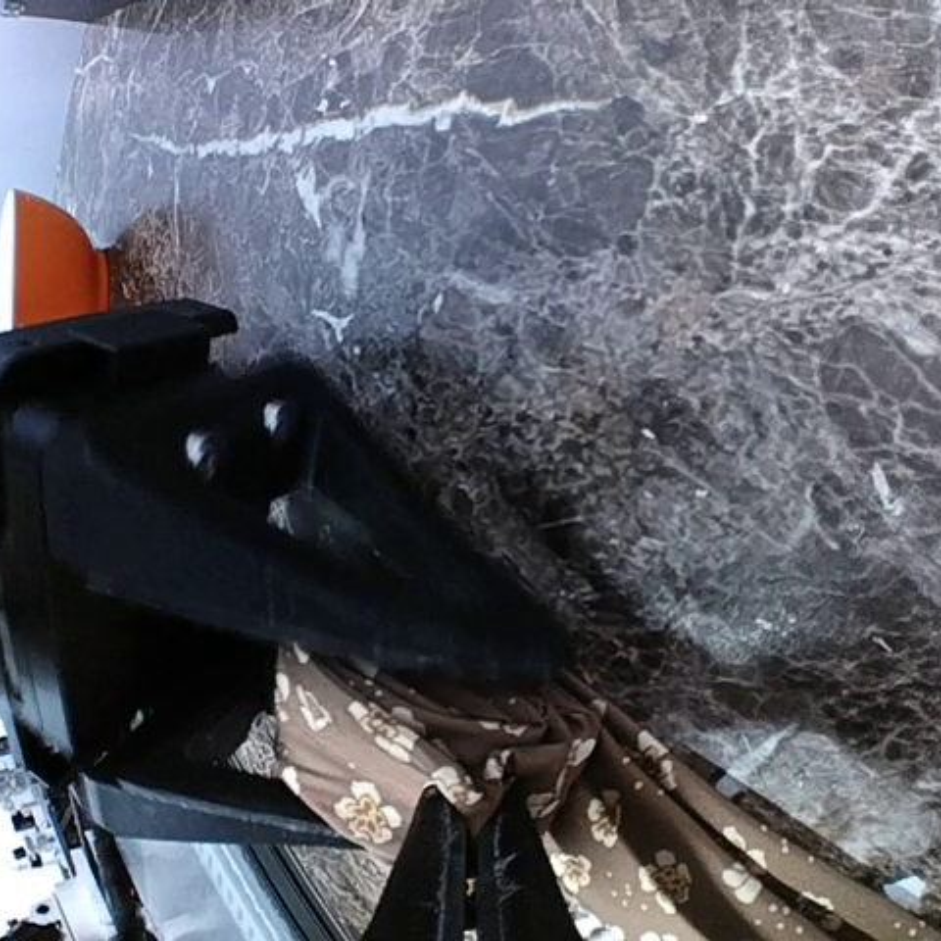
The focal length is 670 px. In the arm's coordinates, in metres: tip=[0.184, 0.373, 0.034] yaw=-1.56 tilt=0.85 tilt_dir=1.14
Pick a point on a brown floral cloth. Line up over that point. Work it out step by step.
Brown floral cloth: pixel (667, 861)
Where the gripper would land: (569, 755)
Gap right in the picture ~ 0.027 m
Gap up in the picture ~ -0.005 m
Picture right, in the arm's axes = (cos(yaw), sin(yaw)) = (cos(-1.56), sin(-1.56)) = (0.011, -1.000)
Picture up, in the arm's axes = (-sin(yaw), cos(yaw)) = (1.000, 0.011)
Move = gap right * picture right + gap up * picture up = 0.027 * (0.011, -1.000) + (-0.005) * (1.000, 0.011) = (-0.005, -0.027) m
Goal = tip + move = (0.184, 0.373) + (-0.005, -0.027) = (0.179, 0.346) m
Distance to move = sqrt((-0.005)**2 + (-0.027)**2) = 0.027 m
Lined up before the move (within 0.02 m)? 0.027 >= 0.02, so no
